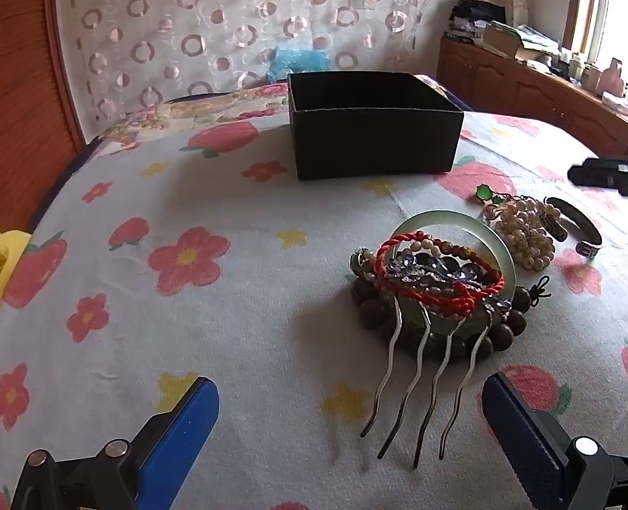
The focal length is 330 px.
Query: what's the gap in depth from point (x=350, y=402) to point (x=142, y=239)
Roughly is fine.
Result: roughly 85 mm
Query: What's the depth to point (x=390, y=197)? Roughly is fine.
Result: roughly 227 mm
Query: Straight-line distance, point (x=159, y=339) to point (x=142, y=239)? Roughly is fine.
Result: roughly 90 mm
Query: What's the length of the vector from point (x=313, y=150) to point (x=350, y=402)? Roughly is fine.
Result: roughly 169 mm
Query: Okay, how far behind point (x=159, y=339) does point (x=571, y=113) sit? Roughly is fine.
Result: roughly 850 mm
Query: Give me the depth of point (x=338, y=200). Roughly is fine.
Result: roughly 226 mm
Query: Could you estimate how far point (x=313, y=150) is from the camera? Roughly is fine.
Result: roughly 226 mm
